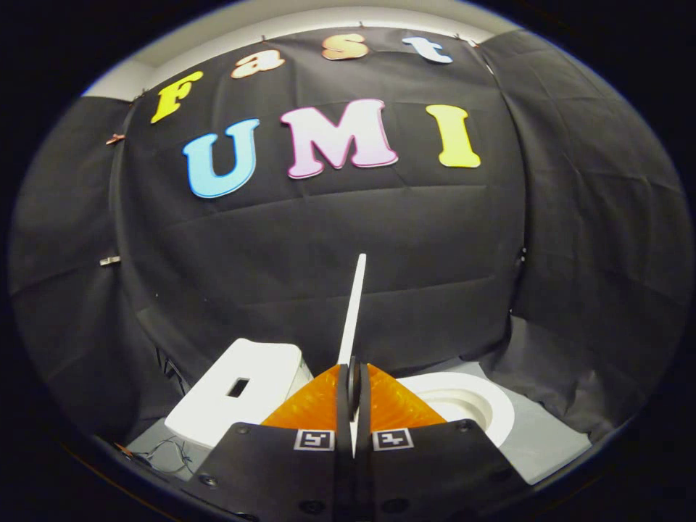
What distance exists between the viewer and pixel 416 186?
68.6 cm

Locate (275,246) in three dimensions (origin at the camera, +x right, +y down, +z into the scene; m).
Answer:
(-0.228, -0.055, 0.726)

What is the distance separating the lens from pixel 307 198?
697 millimetres

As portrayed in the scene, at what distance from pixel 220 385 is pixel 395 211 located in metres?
0.679

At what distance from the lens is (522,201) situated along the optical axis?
705 millimetres

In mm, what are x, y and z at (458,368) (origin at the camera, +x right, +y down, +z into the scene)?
(478, 533, 852)

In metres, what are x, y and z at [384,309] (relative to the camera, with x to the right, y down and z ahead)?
(0.121, 0.186, 0.766)

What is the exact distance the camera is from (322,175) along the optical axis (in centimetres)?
68.4

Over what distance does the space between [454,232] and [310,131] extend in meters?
0.602

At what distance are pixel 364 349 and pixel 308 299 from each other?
0.294m

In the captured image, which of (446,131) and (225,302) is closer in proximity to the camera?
(446,131)

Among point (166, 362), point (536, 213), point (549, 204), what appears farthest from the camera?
point (166, 362)

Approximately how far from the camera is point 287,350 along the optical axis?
0.461 m

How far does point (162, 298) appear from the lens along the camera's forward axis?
0.776m

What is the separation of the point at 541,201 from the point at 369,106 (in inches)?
28.84

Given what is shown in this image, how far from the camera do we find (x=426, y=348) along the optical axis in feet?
2.693

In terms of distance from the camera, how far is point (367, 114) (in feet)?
2.116

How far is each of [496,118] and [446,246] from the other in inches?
25.70

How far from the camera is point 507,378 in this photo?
27.00 inches

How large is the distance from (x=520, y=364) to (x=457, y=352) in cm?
31.2

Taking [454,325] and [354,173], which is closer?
[354,173]

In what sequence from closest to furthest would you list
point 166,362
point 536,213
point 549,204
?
point 549,204 → point 536,213 → point 166,362

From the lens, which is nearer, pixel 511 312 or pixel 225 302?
pixel 225 302
